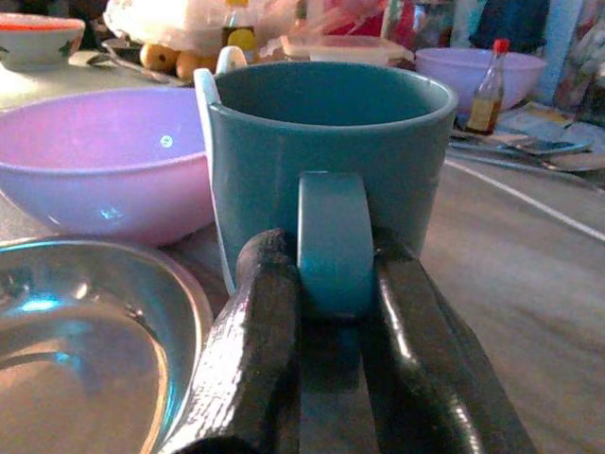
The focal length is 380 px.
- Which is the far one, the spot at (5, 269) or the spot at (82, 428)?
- The spot at (5, 269)
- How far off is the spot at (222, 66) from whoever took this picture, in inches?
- About 5.6 inches
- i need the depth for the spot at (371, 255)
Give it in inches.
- About 2.8 inches
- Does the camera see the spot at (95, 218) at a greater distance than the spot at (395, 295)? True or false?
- True
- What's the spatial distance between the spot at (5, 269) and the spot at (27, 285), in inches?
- About 0.4 inches
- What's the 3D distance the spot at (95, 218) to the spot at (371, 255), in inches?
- About 5.3 inches
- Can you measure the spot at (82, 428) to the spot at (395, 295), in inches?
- About 4.3 inches
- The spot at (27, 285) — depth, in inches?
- About 6.2 inches
